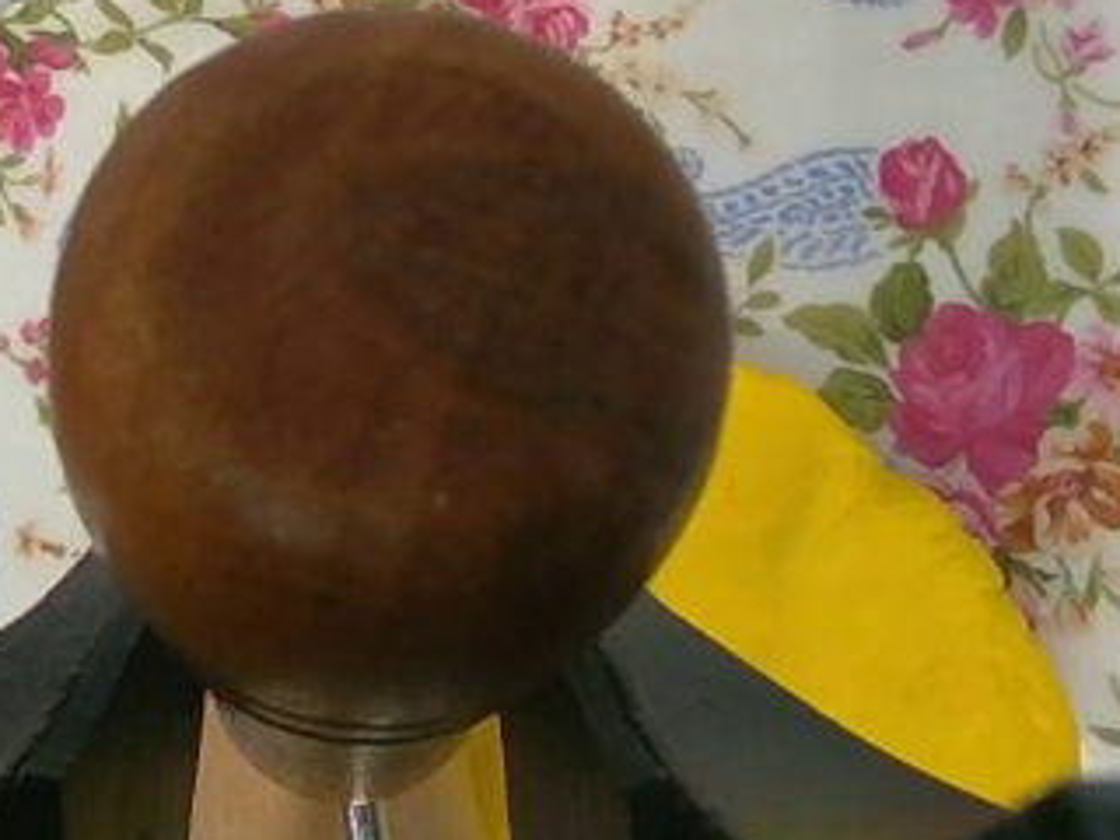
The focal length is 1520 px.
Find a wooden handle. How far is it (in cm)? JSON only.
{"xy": [393, 292], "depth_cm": 7.4}
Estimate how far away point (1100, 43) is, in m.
0.211
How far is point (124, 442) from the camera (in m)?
0.076
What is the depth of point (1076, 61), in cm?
21.2
